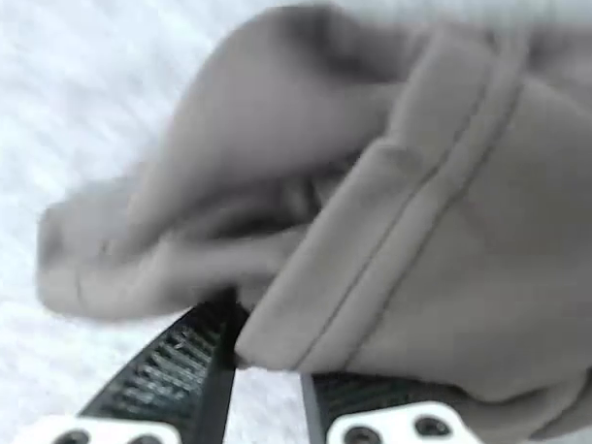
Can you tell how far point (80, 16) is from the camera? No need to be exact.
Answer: 12 centimeters
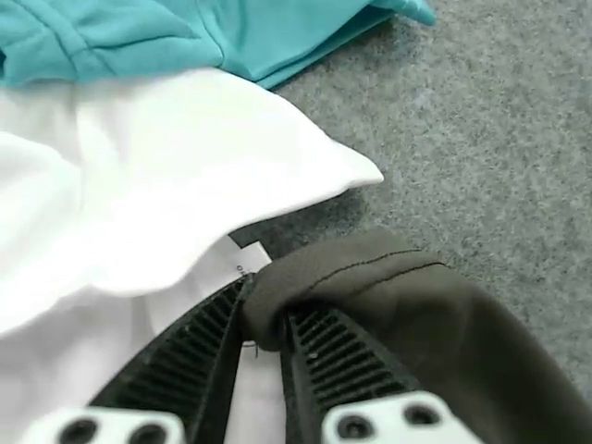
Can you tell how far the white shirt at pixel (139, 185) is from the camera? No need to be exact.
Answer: 13 centimeters
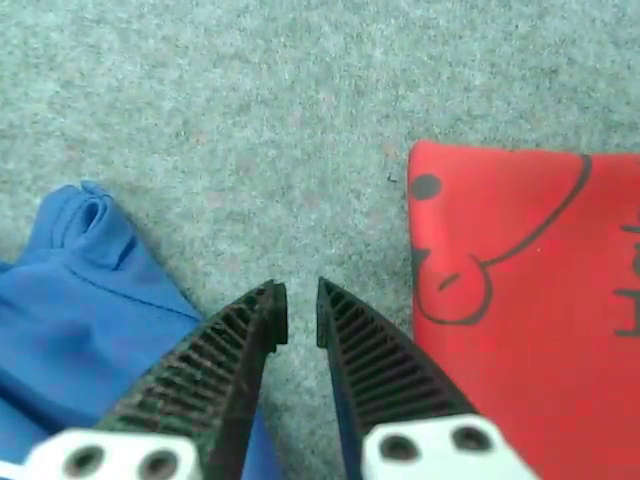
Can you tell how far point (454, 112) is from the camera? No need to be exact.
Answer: 17 centimeters
